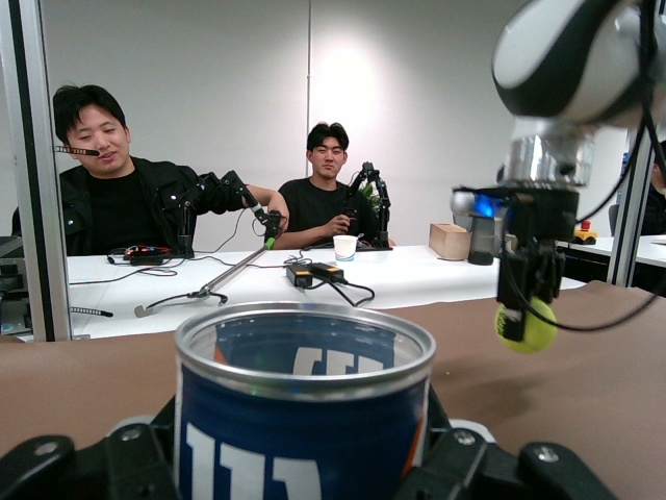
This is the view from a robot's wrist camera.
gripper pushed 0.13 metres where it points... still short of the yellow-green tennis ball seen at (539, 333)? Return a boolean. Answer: True
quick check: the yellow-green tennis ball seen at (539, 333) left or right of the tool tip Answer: Right
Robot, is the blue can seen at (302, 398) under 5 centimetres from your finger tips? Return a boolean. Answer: False
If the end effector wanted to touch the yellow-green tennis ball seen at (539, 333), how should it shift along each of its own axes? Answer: Right by 0.211 metres, down by 0.037 metres and forward by 0.231 metres
